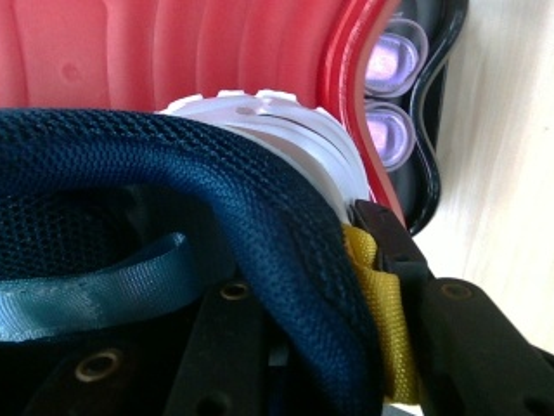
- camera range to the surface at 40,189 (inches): 3.1
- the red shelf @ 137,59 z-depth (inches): 6.5
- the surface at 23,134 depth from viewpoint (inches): 2.9
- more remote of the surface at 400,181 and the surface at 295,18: surface at 400,181
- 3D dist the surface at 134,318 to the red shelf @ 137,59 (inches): 4.7
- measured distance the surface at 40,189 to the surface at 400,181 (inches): 13.2
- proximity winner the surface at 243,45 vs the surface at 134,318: surface at 134,318
